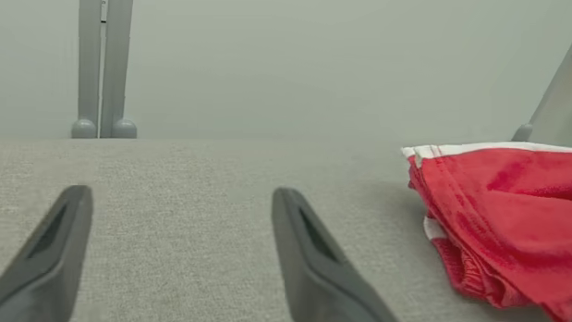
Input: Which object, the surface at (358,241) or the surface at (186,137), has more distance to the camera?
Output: the surface at (186,137)
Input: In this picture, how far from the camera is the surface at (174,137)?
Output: 0.784 metres
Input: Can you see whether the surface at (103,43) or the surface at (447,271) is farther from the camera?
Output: the surface at (103,43)
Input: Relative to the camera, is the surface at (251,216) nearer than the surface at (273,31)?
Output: yes
